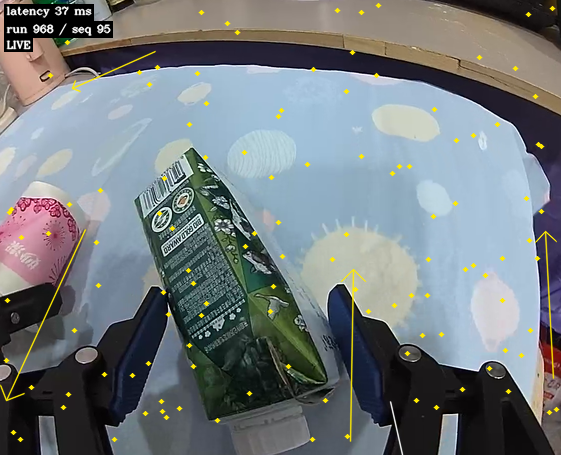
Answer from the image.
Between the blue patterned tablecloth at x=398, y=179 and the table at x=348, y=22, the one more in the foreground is the blue patterned tablecloth.
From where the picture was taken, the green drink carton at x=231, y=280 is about 10.4 cm away.
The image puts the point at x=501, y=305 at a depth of 13.5 cm.
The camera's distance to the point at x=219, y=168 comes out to 21.0 cm.
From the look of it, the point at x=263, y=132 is 22.4 cm from the camera.
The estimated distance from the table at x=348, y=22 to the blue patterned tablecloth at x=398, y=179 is 21.4 cm.
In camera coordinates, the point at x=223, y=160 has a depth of 21.3 cm.
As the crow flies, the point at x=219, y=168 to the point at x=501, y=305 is 19.7 cm.
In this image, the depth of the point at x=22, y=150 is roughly 29.6 cm.
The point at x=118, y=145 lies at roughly 24.9 cm from the camera.
